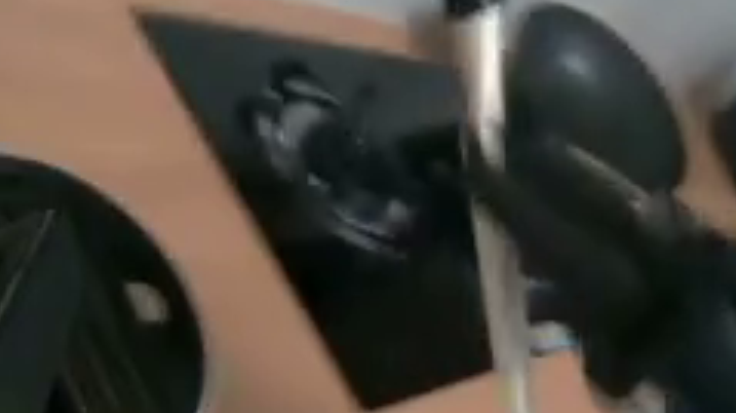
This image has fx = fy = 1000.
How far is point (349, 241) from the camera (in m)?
0.90
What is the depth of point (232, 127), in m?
0.86
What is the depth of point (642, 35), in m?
1.65
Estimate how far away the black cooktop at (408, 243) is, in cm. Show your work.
Real size ≈ 39.5 cm
Edge pixels: (289, 37), (482, 370)
Size in the image = √((482 − 289)² + (370 − 37)²) = 385 px
Distance from the camera = focal length × real size / size in the image = 1000 × 39.5 / 385 = 102.6 cm
